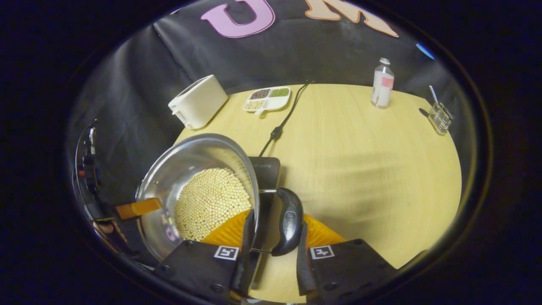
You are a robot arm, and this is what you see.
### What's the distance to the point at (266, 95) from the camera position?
460 mm

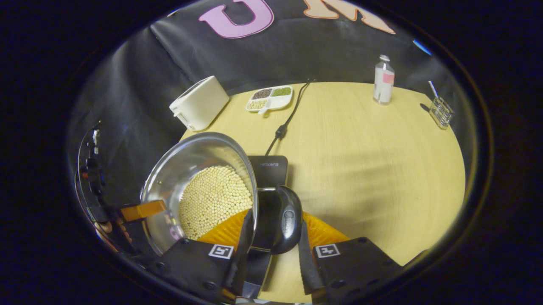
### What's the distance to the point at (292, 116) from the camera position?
378 mm

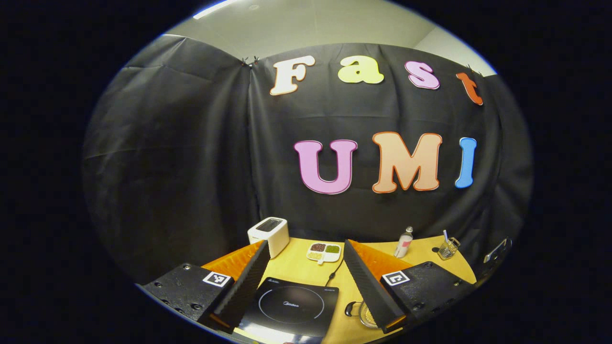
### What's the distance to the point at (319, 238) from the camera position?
863 mm

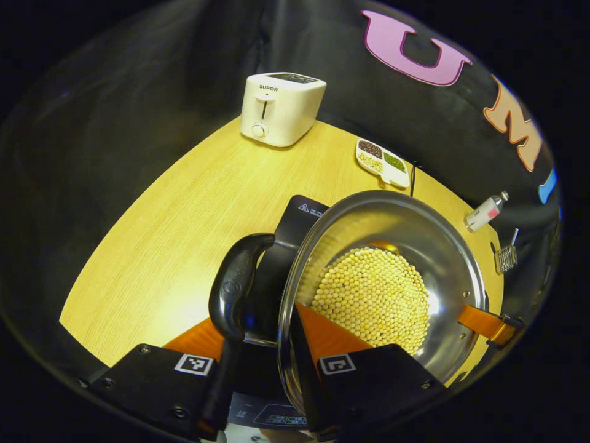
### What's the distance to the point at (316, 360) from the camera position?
66 mm

